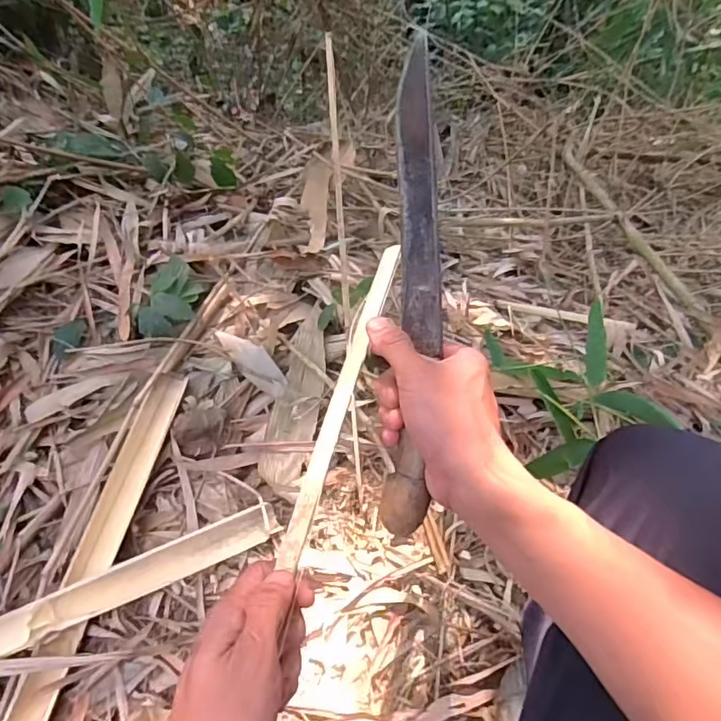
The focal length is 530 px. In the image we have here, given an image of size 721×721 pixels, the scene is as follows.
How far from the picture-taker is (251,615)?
301 mm

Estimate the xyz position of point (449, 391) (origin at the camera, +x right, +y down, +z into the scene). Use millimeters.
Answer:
(55, 19, 331)

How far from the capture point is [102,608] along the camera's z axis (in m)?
0.656

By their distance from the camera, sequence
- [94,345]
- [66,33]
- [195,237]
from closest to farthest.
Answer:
1. [94,345]
2. [195,237]
3. [66,33]

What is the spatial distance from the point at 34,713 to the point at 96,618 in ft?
0.352

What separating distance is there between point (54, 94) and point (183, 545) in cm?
112.6

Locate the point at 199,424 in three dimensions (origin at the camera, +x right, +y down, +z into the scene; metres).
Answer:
(-0.230, 0.091, 0.760)

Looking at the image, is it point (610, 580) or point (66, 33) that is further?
point (66, 33)

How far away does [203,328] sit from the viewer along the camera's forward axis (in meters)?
0.844

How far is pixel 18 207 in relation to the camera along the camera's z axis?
93.0 cm

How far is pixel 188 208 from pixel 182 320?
1.115 feet

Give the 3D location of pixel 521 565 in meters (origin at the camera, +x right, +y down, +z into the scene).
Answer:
(0.094, 0.120, 0.311)

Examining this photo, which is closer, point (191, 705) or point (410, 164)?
point (191, 705)

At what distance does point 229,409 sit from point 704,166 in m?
2.363

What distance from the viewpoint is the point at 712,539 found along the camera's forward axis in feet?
1.117

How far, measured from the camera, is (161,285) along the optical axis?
0.811 metres

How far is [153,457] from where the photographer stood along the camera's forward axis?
754 mm

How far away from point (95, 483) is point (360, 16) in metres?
2.434

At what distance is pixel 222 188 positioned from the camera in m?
1.067

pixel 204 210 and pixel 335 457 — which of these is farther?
pixel 204 210

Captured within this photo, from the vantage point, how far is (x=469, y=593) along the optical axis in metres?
0.645

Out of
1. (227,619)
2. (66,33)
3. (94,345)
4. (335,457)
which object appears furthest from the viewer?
(66,33)

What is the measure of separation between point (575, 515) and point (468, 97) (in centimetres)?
262.2
